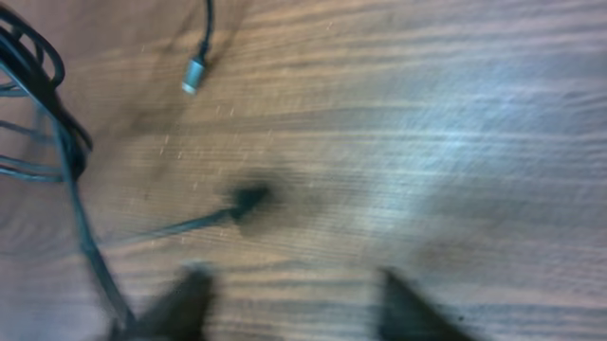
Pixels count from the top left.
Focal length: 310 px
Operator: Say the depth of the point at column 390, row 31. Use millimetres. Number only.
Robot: 175
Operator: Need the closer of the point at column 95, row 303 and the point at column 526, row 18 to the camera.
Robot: point at column 526, row 18
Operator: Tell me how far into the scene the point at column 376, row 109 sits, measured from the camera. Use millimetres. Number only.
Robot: 175
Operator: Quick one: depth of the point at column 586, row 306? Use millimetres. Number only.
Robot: 131
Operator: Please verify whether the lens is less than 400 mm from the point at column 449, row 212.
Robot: Yes
